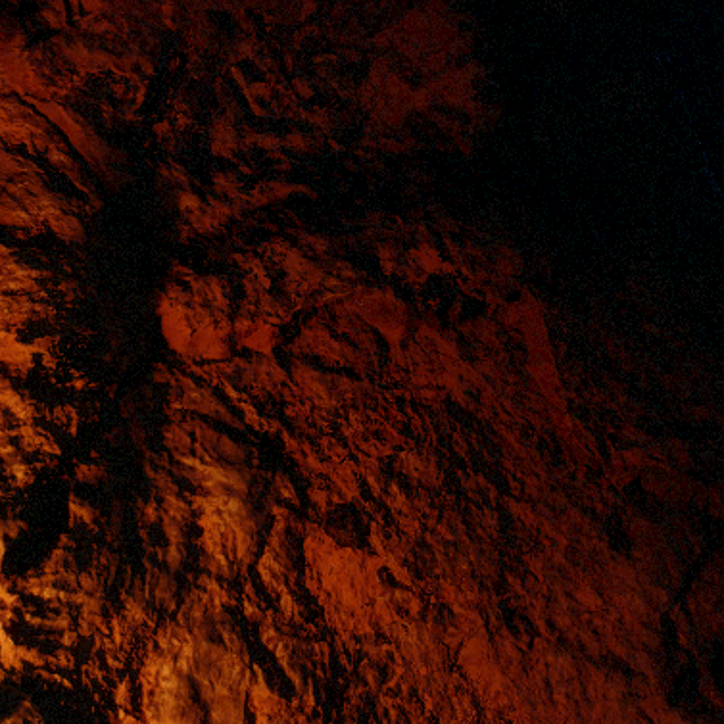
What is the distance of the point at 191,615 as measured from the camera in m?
2.63

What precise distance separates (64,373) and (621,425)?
2352mm

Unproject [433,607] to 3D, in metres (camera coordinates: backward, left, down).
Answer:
(-2.53, -0.29, 0.96)

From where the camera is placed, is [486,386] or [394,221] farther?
[394,221]

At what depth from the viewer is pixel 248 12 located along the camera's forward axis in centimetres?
277

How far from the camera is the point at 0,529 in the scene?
2.54 meters

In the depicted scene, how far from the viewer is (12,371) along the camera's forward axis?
264cm

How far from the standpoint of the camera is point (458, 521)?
8.40 ft

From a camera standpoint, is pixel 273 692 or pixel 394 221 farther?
pixel 394 221

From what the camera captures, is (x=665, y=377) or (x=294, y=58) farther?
(x=294, y=58)

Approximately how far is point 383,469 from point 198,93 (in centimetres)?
194

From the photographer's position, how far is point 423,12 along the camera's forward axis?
2.73 meters

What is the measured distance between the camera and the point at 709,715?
7.16ft

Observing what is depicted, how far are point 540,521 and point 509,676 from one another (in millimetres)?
580

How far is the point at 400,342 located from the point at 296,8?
1684mm

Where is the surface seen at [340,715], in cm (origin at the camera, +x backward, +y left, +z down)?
(-252, 7, 134)

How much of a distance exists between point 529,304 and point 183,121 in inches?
72.1

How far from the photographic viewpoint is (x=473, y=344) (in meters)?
2.72

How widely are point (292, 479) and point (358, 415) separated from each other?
39 cm

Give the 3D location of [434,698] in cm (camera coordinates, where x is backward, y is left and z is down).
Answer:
(-248, -29, 127)

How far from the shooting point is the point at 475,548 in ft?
8.31
